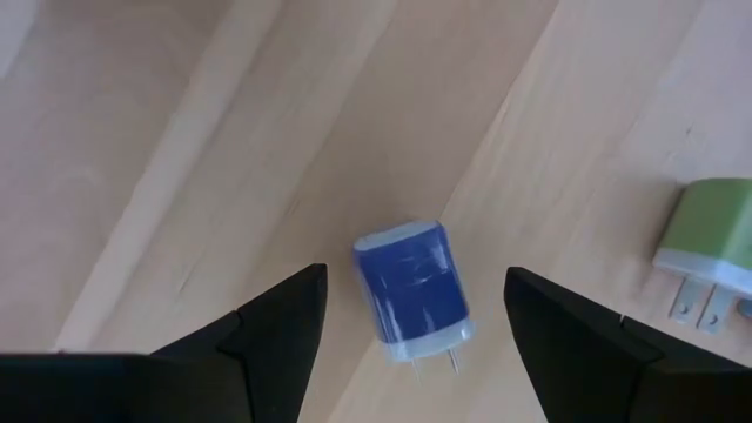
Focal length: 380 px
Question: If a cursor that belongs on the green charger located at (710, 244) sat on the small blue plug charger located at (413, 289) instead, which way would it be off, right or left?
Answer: left

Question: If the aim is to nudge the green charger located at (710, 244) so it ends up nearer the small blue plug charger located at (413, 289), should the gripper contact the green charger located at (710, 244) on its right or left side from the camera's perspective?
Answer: right

